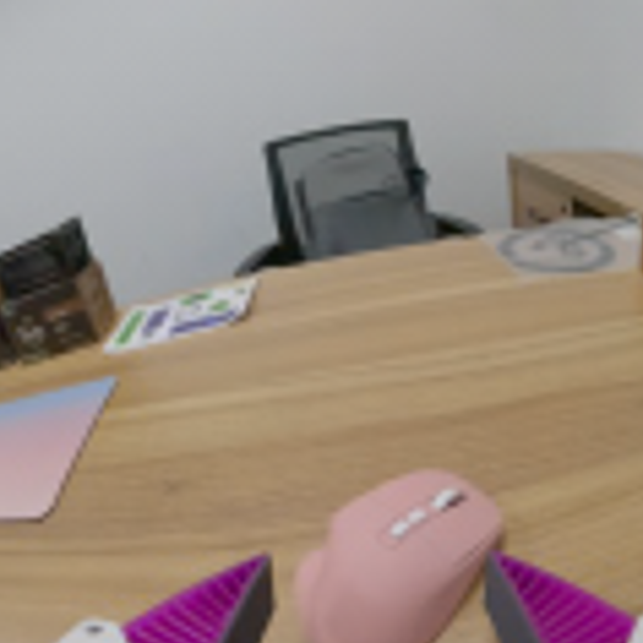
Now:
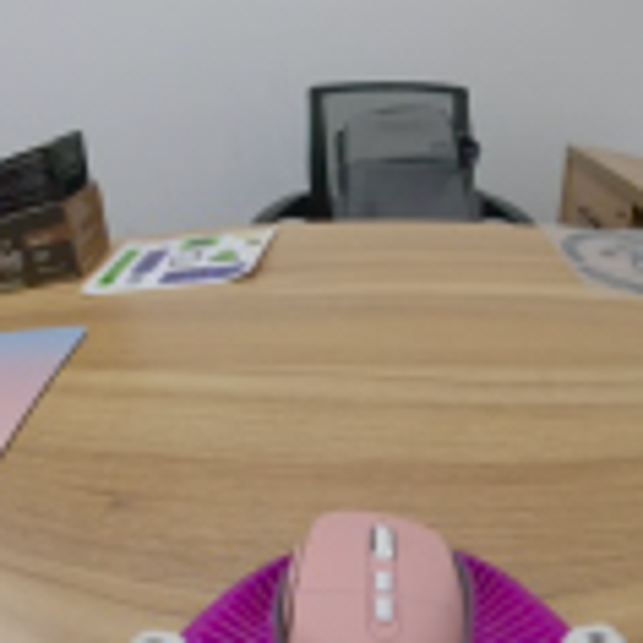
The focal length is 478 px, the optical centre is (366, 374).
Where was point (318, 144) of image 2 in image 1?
[281, 196]
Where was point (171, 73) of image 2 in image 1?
[133, 148]
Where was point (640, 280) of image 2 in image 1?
[567, 262]
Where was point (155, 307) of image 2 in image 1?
[169, 354]
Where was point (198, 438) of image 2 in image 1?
[226, 435]
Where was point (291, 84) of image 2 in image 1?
[246, 142]
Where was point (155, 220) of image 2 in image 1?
[140, 289]
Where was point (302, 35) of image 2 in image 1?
[249, 94]
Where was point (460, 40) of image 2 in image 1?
[394, 74]
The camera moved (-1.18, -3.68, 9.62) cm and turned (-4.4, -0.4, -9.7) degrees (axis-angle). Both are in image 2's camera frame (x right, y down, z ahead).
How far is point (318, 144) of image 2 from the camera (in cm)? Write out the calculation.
Match in image 1: (281, 196)
Lens distortion: too large to triangulate
Depth ≈ 112.6 cm
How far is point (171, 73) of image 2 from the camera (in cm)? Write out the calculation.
Match in image 1: (133, 148)
Lens distortion: too large to triangulate
Depth ≈ 133.7 cm
